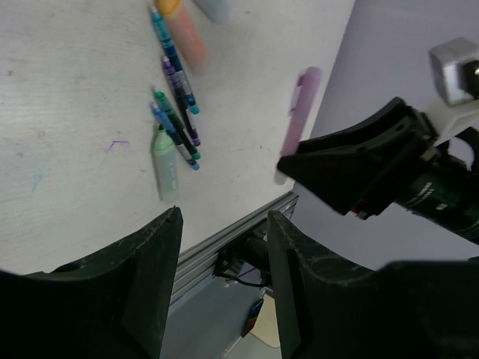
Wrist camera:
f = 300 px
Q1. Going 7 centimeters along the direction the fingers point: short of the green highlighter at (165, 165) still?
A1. yes

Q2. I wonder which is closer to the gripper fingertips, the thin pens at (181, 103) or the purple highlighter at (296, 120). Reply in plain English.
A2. When the thin pens at (181, 103) and the purple highlighter at (296, 120) are compared by distance to the fingertips, the closer is the purple highlighter.

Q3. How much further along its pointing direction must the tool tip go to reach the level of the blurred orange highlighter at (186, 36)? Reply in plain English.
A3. To be level with the blurred orange highlighter at (186, 36), the gripper must still advance 19 centimeters.

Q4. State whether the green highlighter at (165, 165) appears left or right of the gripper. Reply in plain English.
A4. With respect to the fingers, the green highlighter at (165, 165) is located on the left.

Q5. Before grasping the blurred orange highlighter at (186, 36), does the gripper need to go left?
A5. yes

